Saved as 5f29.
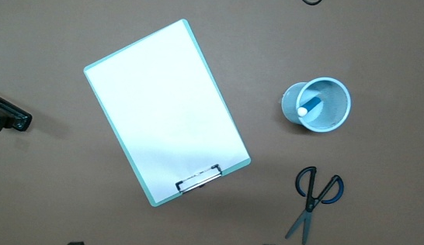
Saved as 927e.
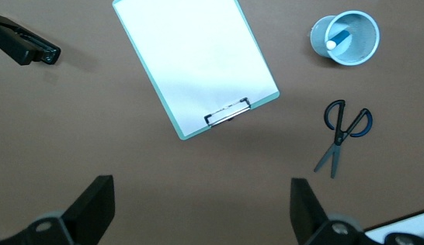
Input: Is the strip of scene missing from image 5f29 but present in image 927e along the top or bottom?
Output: bottom
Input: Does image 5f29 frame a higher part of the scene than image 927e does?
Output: yes
